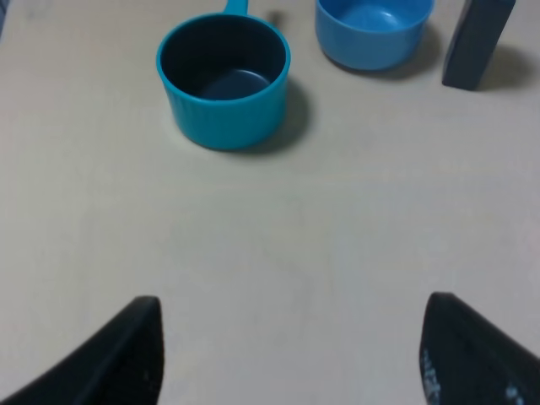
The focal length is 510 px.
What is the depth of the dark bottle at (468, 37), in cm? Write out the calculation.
Actual span ≈ 3.7 cm
Edge pixels: (454, 31), (494, 49)
Span in pixels = sqrt((494 - 454)^2 + (49 - 31)^2) = 44 px
Distance from the camera = focal length * actual span / span in pixels = 510 * 3.7 / 44 = 42.9 cm
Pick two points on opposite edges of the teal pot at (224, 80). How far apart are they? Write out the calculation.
Actual span ≈ 11.9 cm
Edge pixels: (199, 17), (260, 141)
Span in pixels = sqrt((260 - 199)^2 + (141 - 17)^2) = 138 px
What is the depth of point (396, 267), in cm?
38.9
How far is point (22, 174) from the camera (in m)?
0.43
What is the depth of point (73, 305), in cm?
37.3
